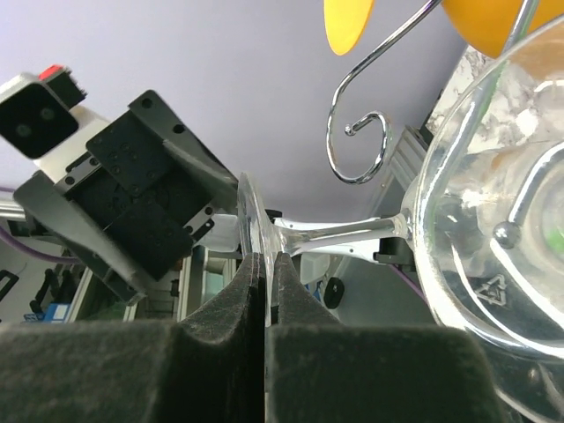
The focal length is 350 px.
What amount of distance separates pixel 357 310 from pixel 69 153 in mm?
724

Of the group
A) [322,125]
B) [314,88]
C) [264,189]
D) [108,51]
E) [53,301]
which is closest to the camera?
[108,51]

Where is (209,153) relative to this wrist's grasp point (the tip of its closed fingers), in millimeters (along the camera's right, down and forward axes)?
(-39, -55, 56)

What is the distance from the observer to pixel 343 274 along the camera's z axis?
0.920 m

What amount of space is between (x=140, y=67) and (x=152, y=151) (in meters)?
0.397

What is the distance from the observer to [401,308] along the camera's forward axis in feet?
2.160

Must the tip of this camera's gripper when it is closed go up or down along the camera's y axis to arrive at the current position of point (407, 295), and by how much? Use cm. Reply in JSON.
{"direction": "down", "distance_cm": 13.3}

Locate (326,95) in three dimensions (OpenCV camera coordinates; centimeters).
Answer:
(7.6, -21.6, 62.9)

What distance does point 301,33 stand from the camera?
554mm

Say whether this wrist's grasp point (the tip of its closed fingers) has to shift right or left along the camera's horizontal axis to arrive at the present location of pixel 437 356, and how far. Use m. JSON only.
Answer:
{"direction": "right", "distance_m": 0.020}

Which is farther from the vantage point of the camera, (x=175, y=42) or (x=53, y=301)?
(x=53, y=301)

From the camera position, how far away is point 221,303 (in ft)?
0.286

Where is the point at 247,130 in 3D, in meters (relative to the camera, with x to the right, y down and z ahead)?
(-0.071, -0.157, 0.654)

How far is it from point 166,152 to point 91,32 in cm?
41.3

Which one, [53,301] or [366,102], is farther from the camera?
[53,301]

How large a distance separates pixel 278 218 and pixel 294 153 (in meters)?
0.171

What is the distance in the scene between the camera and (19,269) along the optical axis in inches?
93.51

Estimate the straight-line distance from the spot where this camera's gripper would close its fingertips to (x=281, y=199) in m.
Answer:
0.631

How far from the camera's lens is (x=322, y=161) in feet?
2.378

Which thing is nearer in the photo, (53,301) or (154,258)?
(154,258)

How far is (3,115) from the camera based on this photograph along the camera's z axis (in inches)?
8.34

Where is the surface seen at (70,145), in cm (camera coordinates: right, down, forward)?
(-15.1, -4.8, 24.2)

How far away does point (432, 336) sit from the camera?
33 millimetres

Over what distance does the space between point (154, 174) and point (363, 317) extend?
0.673m

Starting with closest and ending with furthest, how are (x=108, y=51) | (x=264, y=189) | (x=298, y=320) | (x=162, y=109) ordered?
1. (x=298, y=320)
2. (x=162, y=109)
3. (x=108, y=51)
4. (x=264, y=189)

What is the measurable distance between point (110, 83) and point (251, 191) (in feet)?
1.686

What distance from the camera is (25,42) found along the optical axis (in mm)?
514
